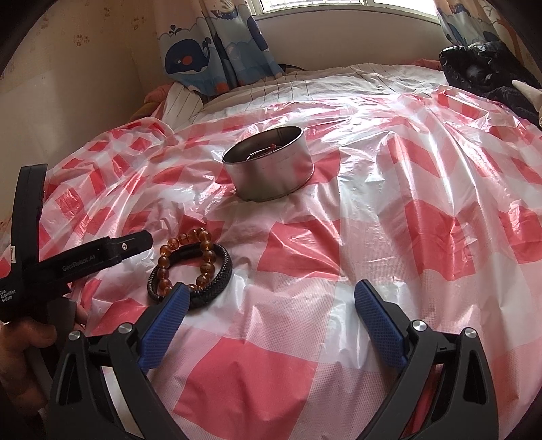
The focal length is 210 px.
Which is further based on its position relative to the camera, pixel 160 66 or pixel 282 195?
pixel 160 66

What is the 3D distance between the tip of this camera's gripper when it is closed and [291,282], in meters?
0.011

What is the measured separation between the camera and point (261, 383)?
7.9 cm

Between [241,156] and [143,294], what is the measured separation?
0.651 feet

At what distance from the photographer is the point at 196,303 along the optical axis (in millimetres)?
132

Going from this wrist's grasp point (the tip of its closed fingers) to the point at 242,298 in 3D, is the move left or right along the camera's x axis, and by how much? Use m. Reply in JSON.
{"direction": "left", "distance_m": 0.021}

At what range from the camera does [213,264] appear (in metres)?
0.163

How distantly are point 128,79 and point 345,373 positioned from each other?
1.513 metres

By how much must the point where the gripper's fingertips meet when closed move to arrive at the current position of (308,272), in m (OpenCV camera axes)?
(0.023, -0.007, 0.005)

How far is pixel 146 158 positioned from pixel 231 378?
61.1cm

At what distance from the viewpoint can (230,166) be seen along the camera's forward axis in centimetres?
20.6

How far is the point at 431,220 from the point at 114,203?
39.2 centimetres

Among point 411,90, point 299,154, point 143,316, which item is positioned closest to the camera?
point 143,316

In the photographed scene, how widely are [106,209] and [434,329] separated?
0.393 m

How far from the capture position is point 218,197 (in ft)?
0.804

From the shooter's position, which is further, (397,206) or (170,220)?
(170,220)

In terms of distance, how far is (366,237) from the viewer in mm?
135

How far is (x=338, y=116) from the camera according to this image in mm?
324

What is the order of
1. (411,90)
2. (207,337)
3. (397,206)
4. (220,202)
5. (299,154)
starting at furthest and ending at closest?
(411,90) → (220,202) → (299,154) → (397,206) → (207,337)

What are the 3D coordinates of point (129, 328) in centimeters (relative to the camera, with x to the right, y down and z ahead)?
(-5.7, 4.0, 6.2)

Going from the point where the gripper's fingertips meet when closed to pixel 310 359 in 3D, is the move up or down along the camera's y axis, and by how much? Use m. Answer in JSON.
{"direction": "down", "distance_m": 0.028}

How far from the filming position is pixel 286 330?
10.3cm

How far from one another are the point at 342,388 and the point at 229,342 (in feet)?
0.215

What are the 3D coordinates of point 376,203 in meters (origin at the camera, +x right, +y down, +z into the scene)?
(0.082, -0.019, 0.150)

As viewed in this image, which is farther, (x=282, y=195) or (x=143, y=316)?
(x=282, y=195)

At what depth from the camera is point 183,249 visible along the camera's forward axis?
178mm

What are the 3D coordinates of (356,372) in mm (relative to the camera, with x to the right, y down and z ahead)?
(39, 67, 74)
